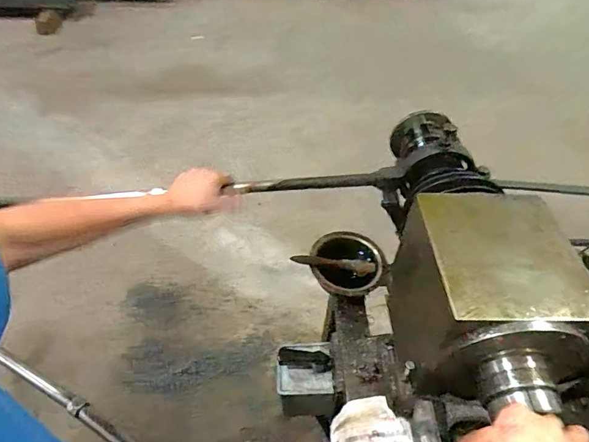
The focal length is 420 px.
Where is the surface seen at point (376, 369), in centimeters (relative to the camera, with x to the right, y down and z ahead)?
(13.0, 23.5, 66.4)

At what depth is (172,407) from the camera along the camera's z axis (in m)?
1.359

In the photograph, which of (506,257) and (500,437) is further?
(506,257)

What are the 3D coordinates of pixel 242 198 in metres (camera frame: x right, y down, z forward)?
(-0.222, -0.095, 1.788)

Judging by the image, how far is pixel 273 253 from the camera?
174.7 cm

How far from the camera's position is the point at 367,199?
1851 mm

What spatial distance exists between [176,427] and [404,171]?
115.5 centimetres

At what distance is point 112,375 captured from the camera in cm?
138.2

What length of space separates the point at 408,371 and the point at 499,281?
0.510ft

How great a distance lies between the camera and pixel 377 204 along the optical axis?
1854 mm

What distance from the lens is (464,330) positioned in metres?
0.399

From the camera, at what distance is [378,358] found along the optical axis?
66.8cm

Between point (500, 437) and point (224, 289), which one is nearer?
point (500, 437)

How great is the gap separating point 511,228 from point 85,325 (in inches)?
58.29

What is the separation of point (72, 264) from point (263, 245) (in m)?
0.733

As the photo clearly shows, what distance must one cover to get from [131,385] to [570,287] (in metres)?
1.317

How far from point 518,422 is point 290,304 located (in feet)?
4.153

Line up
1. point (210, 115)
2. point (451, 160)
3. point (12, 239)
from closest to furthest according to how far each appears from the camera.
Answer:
point (12, 239), point (451, 160), point (210, 115)

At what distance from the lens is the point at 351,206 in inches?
73.85

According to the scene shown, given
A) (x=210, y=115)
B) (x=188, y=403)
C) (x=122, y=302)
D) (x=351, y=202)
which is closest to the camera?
(x=188, y=403)

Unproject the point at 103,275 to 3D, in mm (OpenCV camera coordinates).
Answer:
(-738, 211, 1623)

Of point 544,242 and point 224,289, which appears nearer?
point 544,242

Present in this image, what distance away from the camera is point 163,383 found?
1365 mm
